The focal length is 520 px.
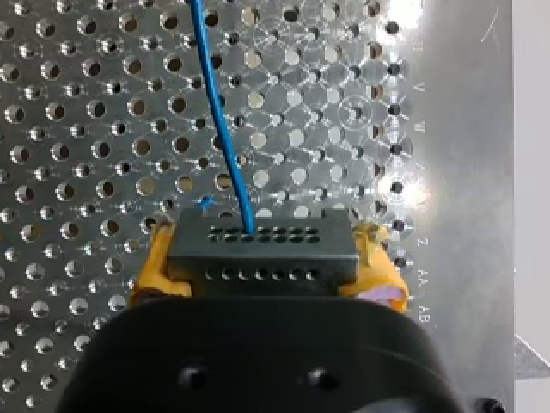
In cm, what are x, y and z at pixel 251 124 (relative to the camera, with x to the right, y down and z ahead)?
(-1.2, -4.3, 27.6)

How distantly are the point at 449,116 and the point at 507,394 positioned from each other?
0.162 metres

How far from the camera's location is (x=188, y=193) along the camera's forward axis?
0.914ft

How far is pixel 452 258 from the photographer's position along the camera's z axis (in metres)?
0.289

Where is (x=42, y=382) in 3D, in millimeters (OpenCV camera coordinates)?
(-131, 99, 287)

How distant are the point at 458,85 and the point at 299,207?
10.6 cm

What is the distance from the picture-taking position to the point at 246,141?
277 mm

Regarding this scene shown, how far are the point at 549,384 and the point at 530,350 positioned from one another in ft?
0.085

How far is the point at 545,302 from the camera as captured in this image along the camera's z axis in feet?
1.018

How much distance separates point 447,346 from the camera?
294 millimetres

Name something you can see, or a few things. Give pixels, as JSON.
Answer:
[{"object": "forward-facing connector", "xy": [260, 246]}, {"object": "blue cable", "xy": [222, 129]}]

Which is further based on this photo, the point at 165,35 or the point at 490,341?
the point at 490,341

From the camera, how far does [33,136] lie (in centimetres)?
27.3

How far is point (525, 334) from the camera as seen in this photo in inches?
12.24

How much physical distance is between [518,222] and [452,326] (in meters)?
0.071

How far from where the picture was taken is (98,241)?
279 mm

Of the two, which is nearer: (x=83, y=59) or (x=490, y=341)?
(x=83, y=59)
